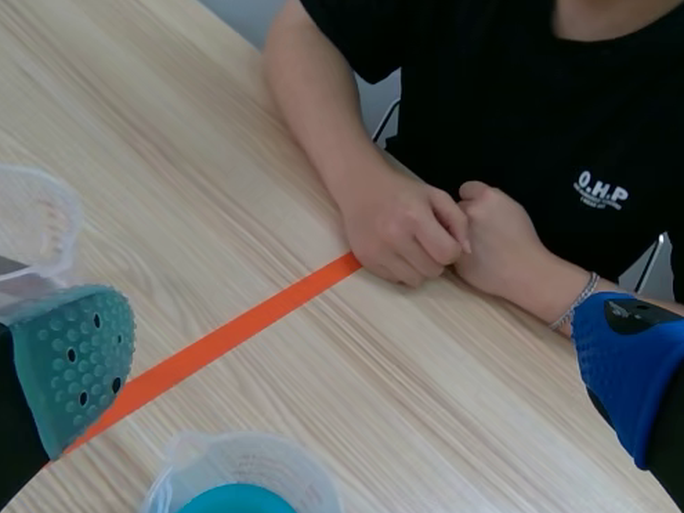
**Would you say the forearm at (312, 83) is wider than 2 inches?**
Yes.

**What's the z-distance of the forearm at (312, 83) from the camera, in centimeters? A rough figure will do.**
The forearm at (312, 83) has a depth from the camera of 54 centimeters.

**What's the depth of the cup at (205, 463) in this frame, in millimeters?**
The camera is separated from the cup at (205, 463) by 269 millimeters.

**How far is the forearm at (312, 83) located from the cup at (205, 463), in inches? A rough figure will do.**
distance from the forearm at (312, 83) to the cup at (205, 463) is roughly 16 inches

